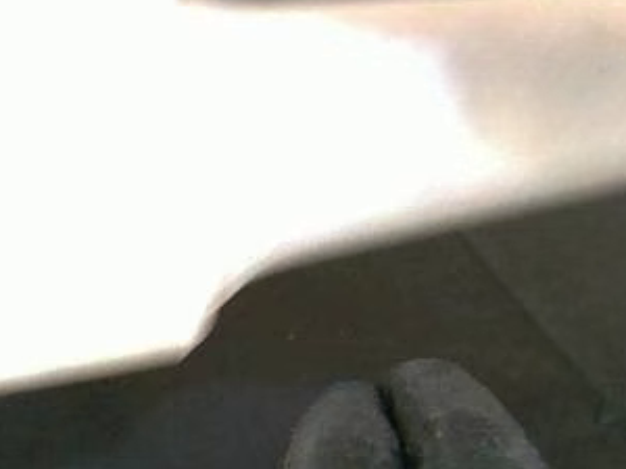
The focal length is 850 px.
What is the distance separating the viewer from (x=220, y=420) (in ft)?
0.771

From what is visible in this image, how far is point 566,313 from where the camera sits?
28.4 cm

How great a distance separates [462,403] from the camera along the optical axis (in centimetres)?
8.2

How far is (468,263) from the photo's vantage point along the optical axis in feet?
0.970

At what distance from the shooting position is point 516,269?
11.68 inches

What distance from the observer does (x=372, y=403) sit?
86mm

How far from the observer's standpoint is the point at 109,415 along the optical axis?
23.2cm

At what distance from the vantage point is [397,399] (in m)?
0.086

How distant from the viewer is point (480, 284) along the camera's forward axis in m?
0.289

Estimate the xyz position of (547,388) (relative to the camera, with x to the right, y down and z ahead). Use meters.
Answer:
(0.073, 0.048, 0.260)
